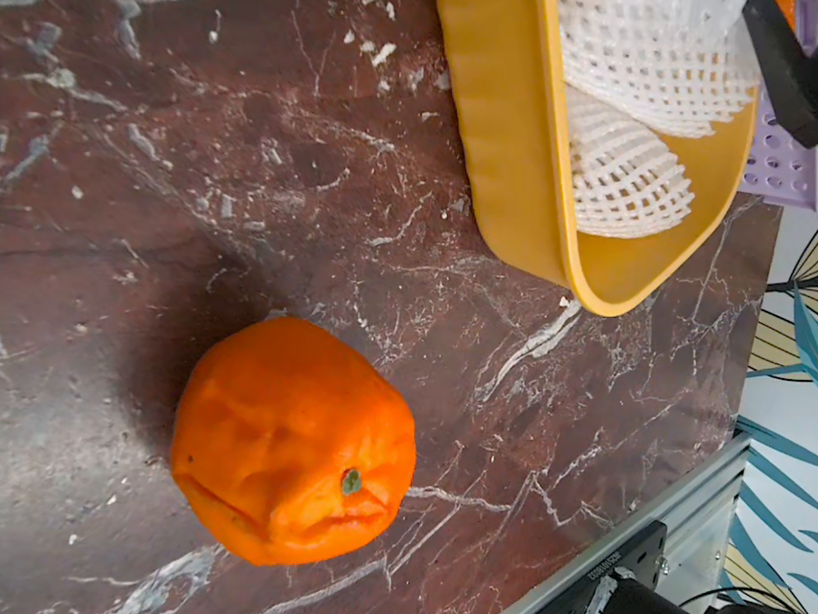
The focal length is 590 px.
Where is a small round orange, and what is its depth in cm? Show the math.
Location: (294, 427)
Edges: (201, 359), (377, 535)
Apparent size = sqrt((377 - 201)^2 + (535 - 359)^2) = 249 px
True size: about 7.5 cm
Distance = focal length * true size / apparent size = 590 * 7.5 / 249 = 17.8 cm
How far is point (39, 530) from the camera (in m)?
0.182
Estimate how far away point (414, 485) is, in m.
0.298
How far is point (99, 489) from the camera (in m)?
0.192
